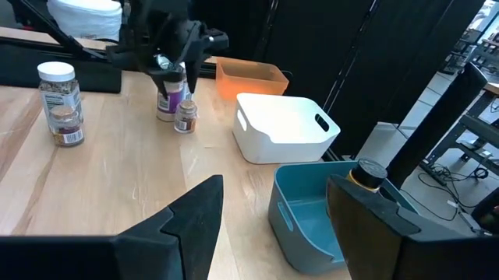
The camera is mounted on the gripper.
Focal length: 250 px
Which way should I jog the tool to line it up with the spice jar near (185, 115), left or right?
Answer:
left
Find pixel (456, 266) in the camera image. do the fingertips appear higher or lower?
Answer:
higher
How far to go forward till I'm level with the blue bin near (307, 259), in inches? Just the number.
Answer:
5.4
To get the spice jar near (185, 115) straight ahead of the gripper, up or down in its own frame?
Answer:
down
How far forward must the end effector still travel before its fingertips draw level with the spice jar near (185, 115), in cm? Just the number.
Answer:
37.5
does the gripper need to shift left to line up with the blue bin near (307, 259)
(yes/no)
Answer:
no
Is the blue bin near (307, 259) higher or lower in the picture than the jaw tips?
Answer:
lower
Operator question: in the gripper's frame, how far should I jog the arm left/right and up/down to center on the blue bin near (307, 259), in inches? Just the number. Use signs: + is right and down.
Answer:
(2.2, 7.2)
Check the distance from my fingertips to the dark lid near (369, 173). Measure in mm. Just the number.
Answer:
293
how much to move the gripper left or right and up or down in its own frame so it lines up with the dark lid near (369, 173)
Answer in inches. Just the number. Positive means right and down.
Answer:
(6.1, 4.4)
